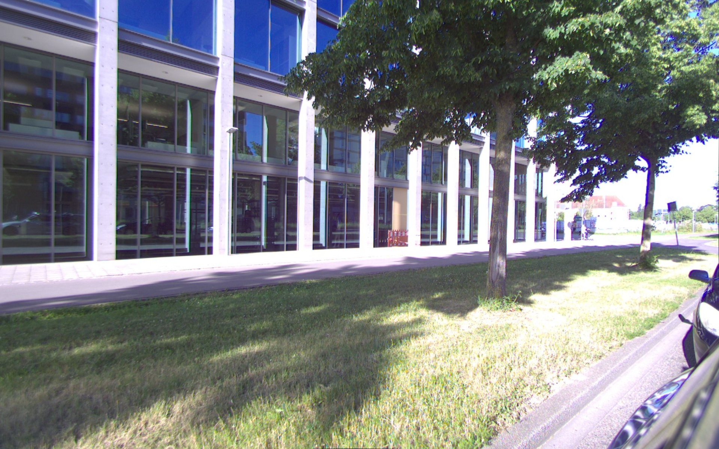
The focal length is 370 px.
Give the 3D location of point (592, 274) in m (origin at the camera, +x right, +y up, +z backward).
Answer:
(6.80, -1.48, -10.61)

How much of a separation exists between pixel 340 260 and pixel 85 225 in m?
8.92

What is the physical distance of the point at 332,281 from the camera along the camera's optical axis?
9.34 metres

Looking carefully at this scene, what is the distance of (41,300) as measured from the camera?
6510 millimetres

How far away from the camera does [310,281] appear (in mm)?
9102

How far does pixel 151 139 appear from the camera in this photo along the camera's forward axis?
2583cm

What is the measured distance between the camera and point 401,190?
23233 mm

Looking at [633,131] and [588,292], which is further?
[633,131]

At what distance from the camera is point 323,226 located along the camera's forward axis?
21.6m

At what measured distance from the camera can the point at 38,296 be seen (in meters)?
6.83

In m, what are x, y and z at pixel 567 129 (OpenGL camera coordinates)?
(7.94, 3.26, -13.85)

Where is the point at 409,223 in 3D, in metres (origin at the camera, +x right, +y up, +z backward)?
(3.13, -0.22, -21.45)

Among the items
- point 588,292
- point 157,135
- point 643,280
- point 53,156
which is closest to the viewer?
point 588,292

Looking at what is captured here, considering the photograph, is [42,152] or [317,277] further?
[42,152]

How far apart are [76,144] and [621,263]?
20.1m

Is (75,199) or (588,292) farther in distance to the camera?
(75,199)

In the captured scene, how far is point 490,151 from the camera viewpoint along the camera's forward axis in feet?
86.1

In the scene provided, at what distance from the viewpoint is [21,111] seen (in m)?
19.0

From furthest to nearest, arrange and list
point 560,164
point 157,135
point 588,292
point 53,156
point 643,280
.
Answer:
point 157,135 > point 560,164 > point 53,156 > point 643,280 > point 588,292

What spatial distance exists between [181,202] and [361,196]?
842 centimetres

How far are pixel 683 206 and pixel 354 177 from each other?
21143 millimetres

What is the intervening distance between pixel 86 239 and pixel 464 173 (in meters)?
23.2

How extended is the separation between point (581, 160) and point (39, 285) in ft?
53.1
